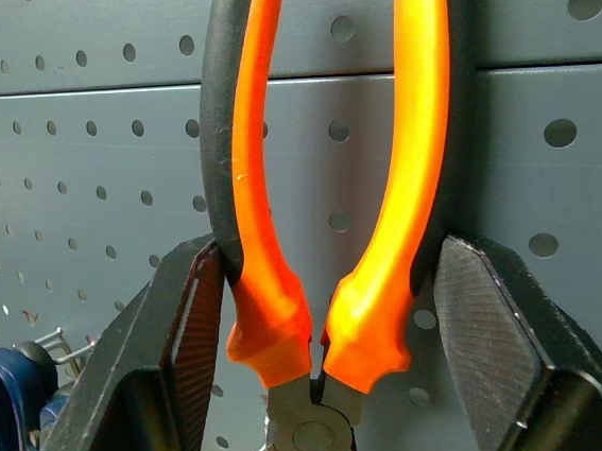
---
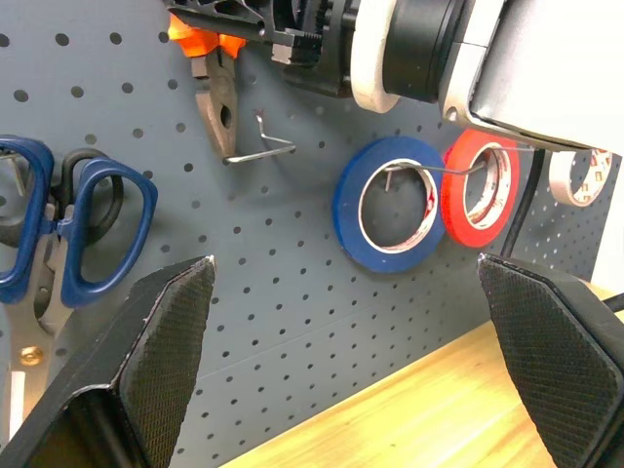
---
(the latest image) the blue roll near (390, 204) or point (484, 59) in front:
Point (484, 59)
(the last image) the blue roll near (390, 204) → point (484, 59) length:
203 mm
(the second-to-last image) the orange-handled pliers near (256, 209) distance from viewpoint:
82 mm
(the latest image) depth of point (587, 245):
547 mm
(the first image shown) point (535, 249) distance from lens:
97 mm
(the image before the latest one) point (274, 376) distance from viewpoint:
90 mm
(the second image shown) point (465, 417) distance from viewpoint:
350 mm
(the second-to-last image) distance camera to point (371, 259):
85 mm
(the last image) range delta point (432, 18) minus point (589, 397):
66 mm
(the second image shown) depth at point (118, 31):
196 mm
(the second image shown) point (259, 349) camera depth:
311 mm
